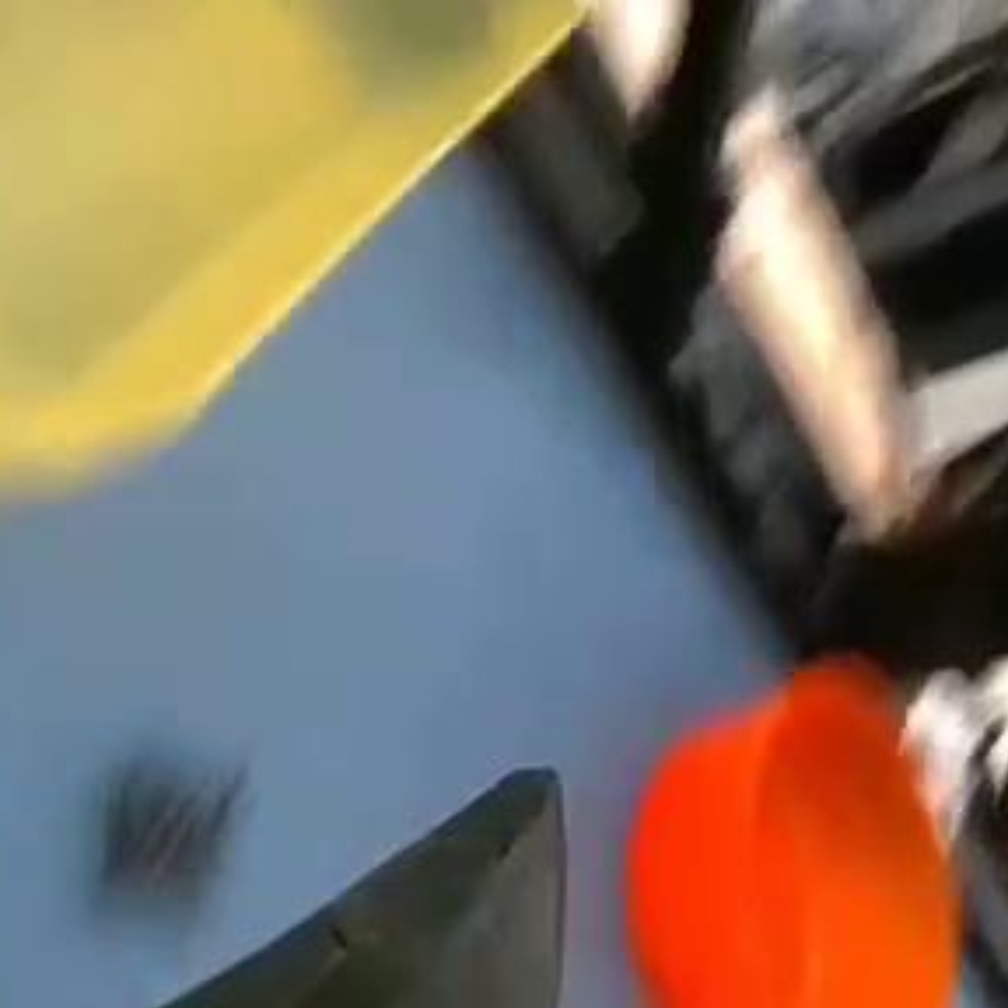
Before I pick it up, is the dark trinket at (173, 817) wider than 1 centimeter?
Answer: Yes.
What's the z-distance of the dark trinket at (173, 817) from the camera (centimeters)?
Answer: 20.1
